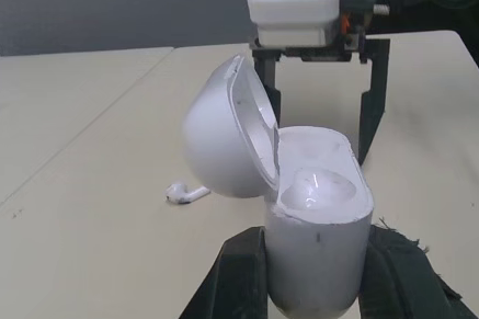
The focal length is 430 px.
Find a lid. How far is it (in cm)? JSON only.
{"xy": [230, 129], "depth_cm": 7.4}
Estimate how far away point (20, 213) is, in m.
0.308
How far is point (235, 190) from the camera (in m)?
0.082
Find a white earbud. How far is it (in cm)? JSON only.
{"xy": [178, 195], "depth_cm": 29.3}
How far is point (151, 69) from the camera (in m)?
0.547
